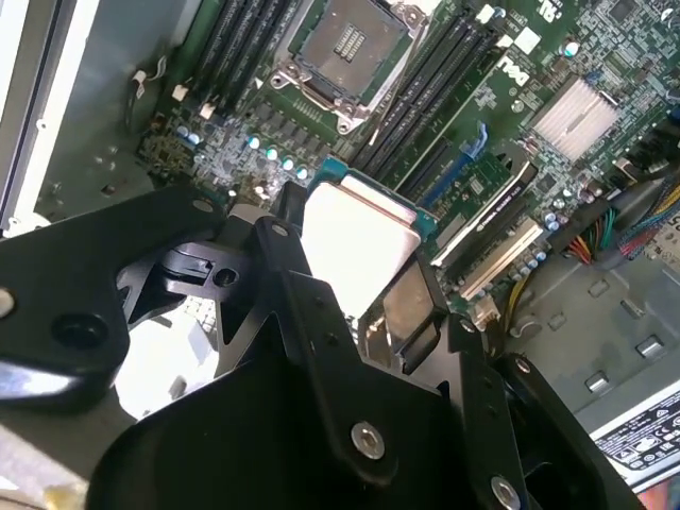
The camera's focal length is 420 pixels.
what is the distance from camera to the spot at pixel (525, 164) minus the distance to the spot at pixel (393, 449)
Roughly is fine. by 7 inches
is the camera less than 10 inches away from the spot at pixel (281, 237) yes
From this vantage point, how far off is the spot at pixel (351, 122)? Roughly is fine. The depth is 12 inches.
Estimate, in the real 3D scene, the distance from the spot at pixel (281, 237) to the spot at pixel (354, 99). Roughly is fine. Close to 8 inches.
What's the distance from my viewpoint to the spot at pixel (619, 68)? Roughly is fine. Close to 11 inches.
Camera distance of the spot at pixel (354, 99)? Roughly is fine. The depth is 11 inches.
Report the depth value at the spot at pixel (488, 64). Roughly is fine. Somewhere near 10 inches.
